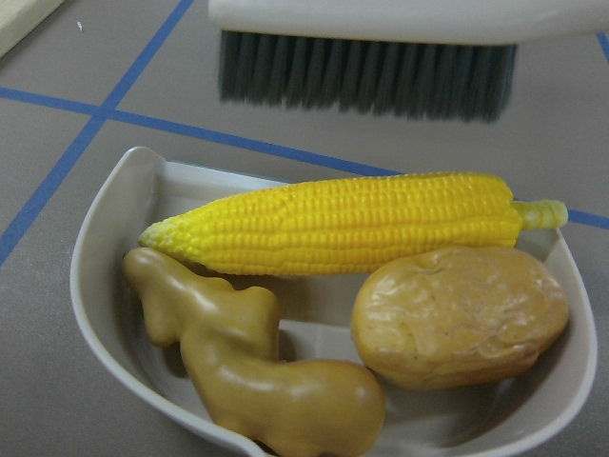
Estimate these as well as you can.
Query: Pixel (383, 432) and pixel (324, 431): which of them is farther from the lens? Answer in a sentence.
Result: Pixel (383, 432) is the farther one.
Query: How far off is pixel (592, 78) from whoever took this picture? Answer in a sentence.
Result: It's 0.392 metres away.
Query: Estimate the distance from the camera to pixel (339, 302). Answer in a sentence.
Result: It's roughly 0.229 metres from the lens.
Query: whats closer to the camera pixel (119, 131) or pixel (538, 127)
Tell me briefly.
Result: Closer: pixel (119, 131)
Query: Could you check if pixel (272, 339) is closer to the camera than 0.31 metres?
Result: yes
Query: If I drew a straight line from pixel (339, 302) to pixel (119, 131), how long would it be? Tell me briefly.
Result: About 0.181 metres.
